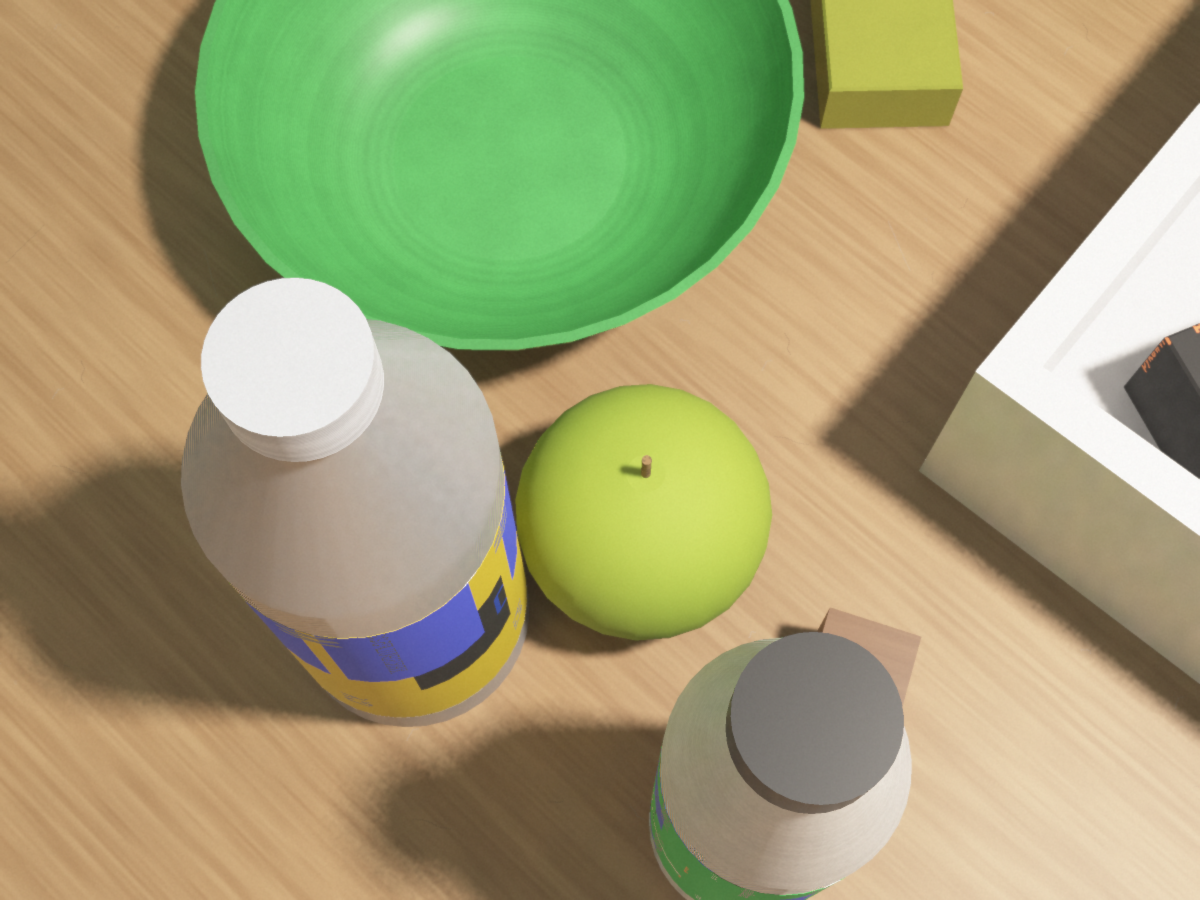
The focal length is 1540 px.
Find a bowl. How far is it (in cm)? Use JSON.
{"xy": [499, 151], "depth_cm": 48.5}
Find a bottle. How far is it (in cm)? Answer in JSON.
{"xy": [357, 502], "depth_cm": 29.0}
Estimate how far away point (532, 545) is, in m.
0.399
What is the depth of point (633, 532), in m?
0.382
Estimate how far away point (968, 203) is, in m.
0.483
